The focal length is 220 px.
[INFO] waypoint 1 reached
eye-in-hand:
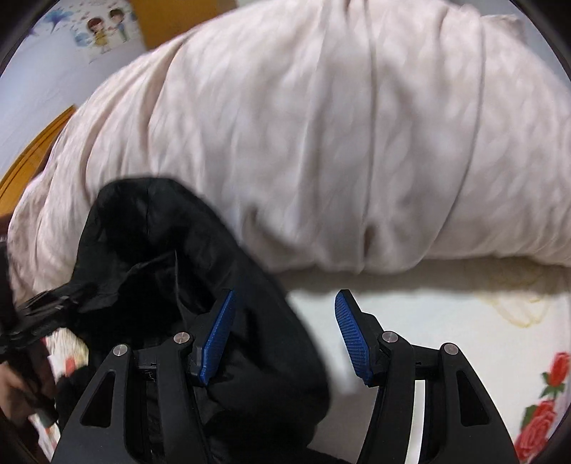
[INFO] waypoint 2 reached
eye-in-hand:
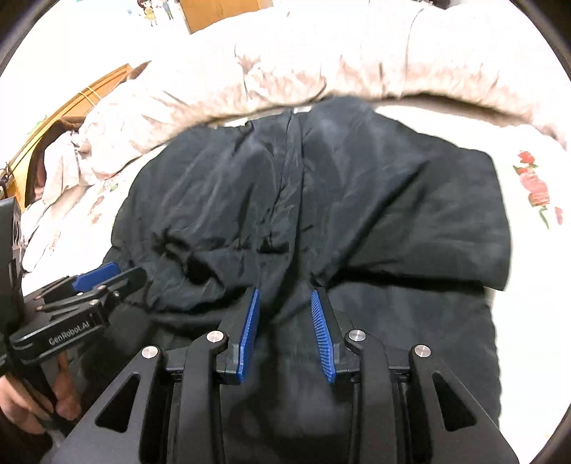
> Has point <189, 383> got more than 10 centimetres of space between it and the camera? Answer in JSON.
{"result": false}
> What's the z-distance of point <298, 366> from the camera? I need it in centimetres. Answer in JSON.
{"result_cm": 12.7}
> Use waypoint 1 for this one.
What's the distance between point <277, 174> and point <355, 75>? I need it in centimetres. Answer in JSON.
{"result_cm": 8.0}
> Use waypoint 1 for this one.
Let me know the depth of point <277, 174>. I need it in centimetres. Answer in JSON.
{"result_cm": 13.4}
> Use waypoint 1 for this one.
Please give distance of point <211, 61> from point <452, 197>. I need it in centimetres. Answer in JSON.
{"result_cm": 20.4}
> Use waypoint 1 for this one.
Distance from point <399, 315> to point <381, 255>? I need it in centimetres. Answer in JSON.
{"result_cm": 7.8}
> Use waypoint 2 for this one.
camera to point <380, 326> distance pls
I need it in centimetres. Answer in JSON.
{"result_cm": 12.7}
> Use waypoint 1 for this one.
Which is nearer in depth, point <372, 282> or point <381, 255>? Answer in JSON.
{"result": "point <381, 255>"}
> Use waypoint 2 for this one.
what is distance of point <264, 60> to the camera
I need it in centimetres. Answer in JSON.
{"result_cm": 35.5}
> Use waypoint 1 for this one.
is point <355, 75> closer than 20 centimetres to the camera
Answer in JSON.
{"result": true}
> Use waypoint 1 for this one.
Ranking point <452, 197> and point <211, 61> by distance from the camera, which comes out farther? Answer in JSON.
{"result": "point <211, 61>"}
